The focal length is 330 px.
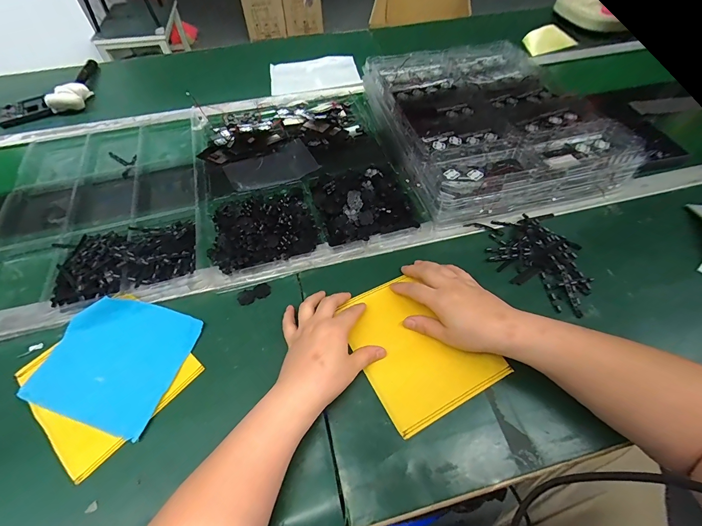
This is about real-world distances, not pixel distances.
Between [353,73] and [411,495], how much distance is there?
883 millimetres

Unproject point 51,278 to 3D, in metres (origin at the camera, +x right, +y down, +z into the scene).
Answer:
(-0.414, 0.021, 0.458)

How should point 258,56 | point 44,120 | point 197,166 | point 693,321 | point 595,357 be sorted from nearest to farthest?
point 595,357 < point 693,321 < point 197,166 < point 44,120 < point 258,56

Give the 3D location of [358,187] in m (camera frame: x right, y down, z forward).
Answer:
(0.012, -0.118, 0.519)

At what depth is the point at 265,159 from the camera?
0.605m

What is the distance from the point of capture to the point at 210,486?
10.63 inches

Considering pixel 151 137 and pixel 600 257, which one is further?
pixel 151 137

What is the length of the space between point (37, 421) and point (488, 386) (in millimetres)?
505

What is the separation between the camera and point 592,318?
42.1 centimetres

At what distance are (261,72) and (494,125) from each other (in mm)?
784

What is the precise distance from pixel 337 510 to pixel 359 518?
0.022m

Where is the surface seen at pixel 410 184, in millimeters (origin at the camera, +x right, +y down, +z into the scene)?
(99, -132, 551)

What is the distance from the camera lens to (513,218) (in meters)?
0.522

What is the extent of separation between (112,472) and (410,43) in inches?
42.77

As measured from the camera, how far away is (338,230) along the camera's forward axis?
0.488 meters

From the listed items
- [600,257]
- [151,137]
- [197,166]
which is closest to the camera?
[600,257]

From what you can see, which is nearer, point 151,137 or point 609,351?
point 609,351

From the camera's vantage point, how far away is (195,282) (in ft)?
1.515

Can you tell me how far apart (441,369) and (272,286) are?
246 mm

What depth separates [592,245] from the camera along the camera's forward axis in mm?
498

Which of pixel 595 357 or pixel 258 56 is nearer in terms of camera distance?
pixel 595 357

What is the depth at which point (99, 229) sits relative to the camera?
515 mm

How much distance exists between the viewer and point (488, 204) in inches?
19.35
